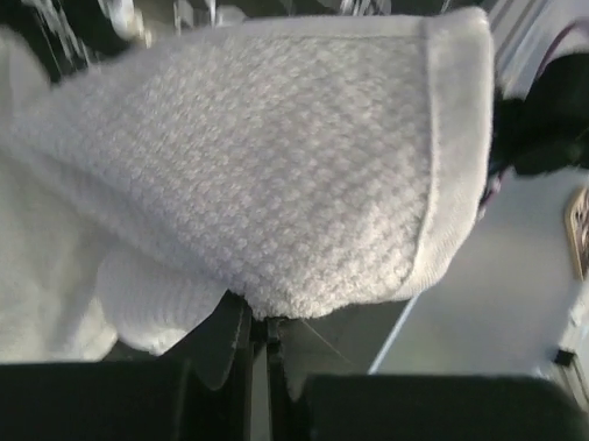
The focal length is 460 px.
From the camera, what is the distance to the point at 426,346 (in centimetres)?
47.3

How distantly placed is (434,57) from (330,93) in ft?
0.101

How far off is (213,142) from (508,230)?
0.525m

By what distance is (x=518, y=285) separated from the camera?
0.603 metres

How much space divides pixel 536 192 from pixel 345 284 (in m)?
0.578

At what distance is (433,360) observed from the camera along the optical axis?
19.08 inches

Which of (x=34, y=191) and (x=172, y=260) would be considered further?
(x=34, y=191)

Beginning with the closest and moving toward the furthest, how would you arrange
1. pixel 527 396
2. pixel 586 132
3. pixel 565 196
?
pixel 527 396
pixel 586 132
pixel 565 196

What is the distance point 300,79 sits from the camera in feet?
0.433

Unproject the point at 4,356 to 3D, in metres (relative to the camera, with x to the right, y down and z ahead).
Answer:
(-0.148, 0.070, 0.219)

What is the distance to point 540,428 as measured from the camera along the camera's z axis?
0.107 ft

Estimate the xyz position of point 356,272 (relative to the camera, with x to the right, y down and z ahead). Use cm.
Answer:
(1.6, 1.4, 11.8)

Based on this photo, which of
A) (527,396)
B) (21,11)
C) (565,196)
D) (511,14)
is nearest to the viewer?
(527,396)

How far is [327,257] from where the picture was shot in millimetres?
116

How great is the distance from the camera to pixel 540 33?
1.892ft

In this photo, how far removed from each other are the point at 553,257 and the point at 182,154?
2.237 feet

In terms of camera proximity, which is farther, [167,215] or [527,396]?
[167,215]

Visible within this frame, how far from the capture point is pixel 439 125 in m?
0.126

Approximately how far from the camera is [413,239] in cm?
12.1

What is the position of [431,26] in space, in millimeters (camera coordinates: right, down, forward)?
(39, -55, 132)

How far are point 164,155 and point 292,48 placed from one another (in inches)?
1.94

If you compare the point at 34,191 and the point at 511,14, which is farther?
the point at 511,14

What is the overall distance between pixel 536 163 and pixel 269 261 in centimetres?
33.4
